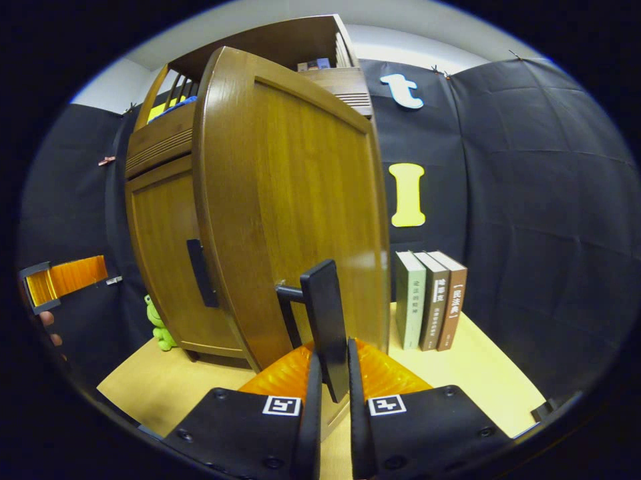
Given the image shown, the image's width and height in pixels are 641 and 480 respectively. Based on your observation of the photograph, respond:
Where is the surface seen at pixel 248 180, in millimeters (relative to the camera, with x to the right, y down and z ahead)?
(-46, -43, 124)

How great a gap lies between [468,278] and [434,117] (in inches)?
37.98

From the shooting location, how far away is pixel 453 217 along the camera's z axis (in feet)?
2.914

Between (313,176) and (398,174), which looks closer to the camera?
(313,176)

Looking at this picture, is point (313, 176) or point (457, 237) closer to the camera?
point (313, 176)

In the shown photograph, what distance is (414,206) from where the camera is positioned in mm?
879

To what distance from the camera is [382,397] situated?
0.202 ft

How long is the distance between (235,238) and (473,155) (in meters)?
1.146

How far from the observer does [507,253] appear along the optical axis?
0.660m

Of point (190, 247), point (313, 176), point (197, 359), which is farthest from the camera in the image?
point (197, 359)

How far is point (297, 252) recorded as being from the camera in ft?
0.545

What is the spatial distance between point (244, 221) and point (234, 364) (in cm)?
59.0

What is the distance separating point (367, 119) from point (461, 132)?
3.111ft

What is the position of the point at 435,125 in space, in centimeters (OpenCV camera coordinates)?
(55.8, -66.1, 80.1)

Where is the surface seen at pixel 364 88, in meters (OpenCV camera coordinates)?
(0.072, -0.312, 0.284)

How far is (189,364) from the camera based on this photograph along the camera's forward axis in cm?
46.6

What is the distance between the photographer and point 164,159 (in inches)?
12.78

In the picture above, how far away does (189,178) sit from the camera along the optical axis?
0.329 metres

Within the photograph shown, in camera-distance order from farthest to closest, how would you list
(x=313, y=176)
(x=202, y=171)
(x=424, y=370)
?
(x=424, y=370) → (x=313, y=176) → (x=202, y=171)

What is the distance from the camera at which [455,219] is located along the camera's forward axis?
890mm

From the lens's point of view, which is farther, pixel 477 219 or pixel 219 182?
pixel 477 219

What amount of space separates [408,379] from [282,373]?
65mm

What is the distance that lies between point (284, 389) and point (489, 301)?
3.628 feet
